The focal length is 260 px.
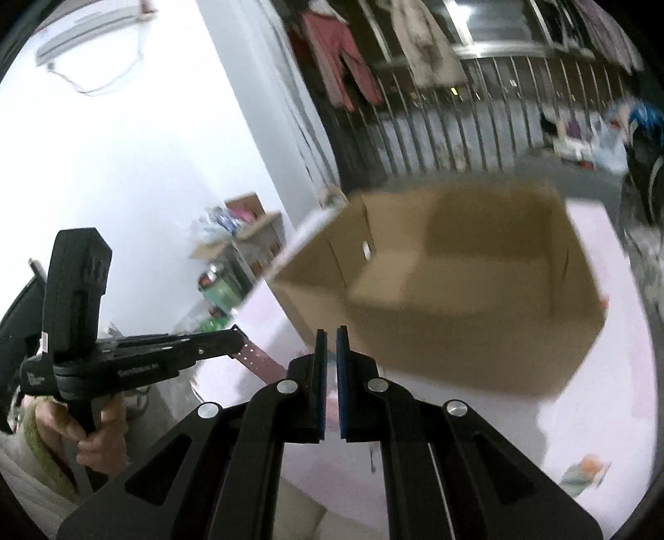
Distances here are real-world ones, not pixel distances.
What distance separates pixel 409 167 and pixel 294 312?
7.921 feet

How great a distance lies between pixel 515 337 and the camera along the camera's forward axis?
16.6 centimetres

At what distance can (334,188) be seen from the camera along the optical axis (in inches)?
56.42

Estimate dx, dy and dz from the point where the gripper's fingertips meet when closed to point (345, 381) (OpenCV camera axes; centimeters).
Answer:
(0.5, 0.0, -4.7)

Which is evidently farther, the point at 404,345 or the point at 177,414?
the point at 177,414

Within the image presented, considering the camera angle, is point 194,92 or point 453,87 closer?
point 194,92

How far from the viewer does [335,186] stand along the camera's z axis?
59.74 inches

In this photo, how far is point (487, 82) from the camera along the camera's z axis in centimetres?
129.9

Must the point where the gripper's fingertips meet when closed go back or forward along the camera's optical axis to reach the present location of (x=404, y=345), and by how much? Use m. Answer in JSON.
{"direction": "forward", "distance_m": 0.095}

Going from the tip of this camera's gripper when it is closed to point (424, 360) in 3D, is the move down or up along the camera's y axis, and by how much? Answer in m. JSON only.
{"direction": "down", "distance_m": 0.044}

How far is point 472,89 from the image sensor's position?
142.6cm

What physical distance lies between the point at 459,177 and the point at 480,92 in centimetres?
80.7

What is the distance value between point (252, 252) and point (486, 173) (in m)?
1.96

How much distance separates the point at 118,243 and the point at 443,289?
1.67 m

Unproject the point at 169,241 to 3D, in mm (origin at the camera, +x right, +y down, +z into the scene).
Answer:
(-1033, -217, 1428)

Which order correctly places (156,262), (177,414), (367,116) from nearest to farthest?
1. (177,414)
2. (156,262)
3. (367,116)

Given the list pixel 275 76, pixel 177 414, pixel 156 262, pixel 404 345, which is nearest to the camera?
pixel 404 345

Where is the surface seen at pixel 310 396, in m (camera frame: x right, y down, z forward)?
(-0.006, 0.039, 0.076)

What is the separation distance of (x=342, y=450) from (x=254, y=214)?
1488mm

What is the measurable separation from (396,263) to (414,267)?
3.3 centimetres

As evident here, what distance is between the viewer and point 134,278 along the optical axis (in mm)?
1272

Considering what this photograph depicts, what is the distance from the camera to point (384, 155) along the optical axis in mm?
2311

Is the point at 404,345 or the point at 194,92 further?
the point at 194,92

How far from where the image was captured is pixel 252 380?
1.010 feet

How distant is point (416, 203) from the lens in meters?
0.36

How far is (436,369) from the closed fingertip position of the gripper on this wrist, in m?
0.15

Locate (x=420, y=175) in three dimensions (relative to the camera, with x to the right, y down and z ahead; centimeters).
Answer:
(87.0, -92.7, 216.5)
